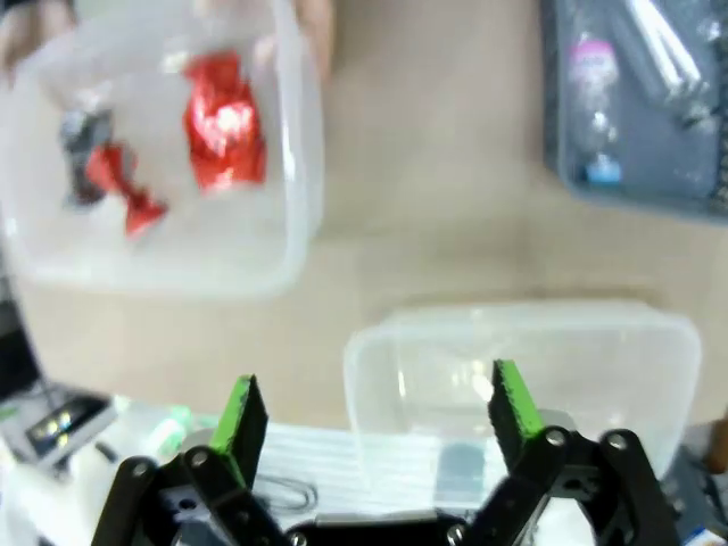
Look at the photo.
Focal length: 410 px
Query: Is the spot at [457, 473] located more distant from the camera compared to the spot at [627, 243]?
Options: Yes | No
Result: Yes
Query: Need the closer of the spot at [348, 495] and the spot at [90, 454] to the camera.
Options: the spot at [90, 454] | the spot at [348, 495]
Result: the spot at [90, 454]
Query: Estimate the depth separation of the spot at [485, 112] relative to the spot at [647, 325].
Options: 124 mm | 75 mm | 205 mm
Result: 75 mm
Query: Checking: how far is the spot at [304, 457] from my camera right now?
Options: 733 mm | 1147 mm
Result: 733 mm
